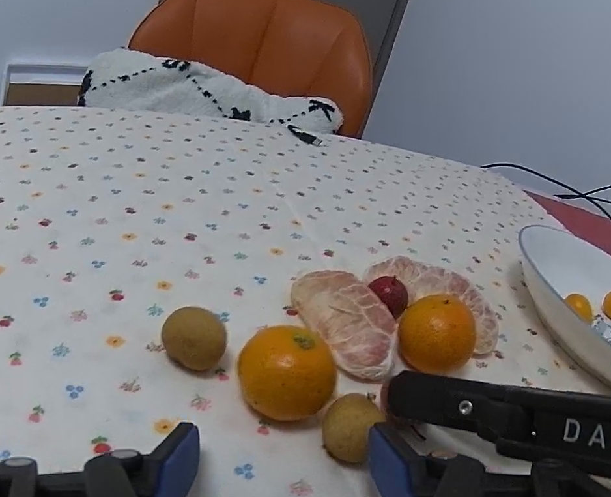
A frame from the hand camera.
- the surface at 52,185 ↔ the surface at 267,489 distance (meters): 0.245
- the surface at 267,489 observed depth (meters): 0.155
- the surface at 169,192 observed depth (meters): 0.325
- distance from camera to the surface at 316,241 (meters): 0.320
- further back: the surface at 425,112 or the surface at 531,152: surface at 425,112
- spatial distance the surface at 529,168 to the surface at 425,112 (meters): 0.510
